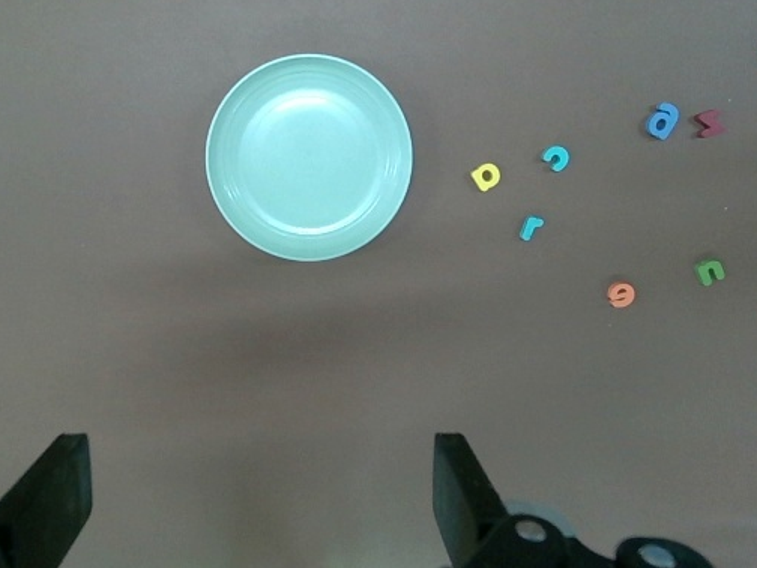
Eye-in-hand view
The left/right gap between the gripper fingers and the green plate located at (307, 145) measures 1.6 cm right.
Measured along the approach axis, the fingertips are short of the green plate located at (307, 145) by 41.9 cm.
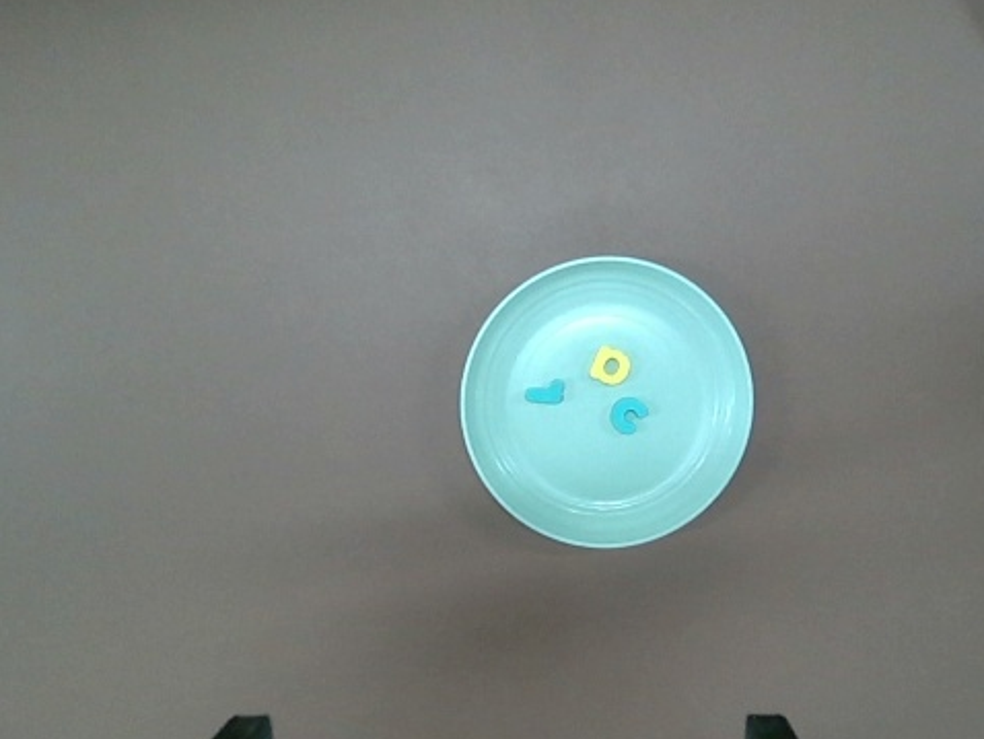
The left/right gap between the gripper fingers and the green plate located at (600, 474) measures 3.6 cm right.
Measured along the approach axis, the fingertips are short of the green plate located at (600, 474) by 39.9 cm.
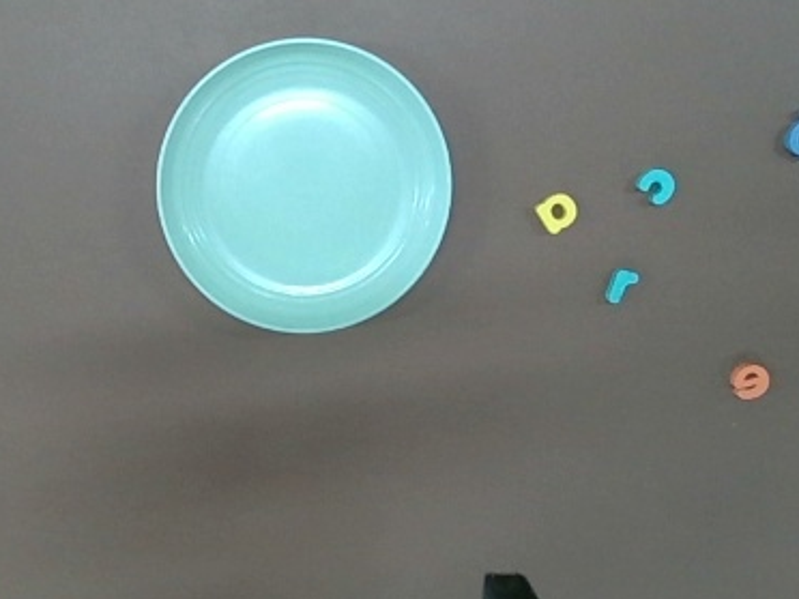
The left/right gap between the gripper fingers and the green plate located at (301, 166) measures 1.6 cm right.
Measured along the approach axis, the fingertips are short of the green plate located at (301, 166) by 42.0 cm.
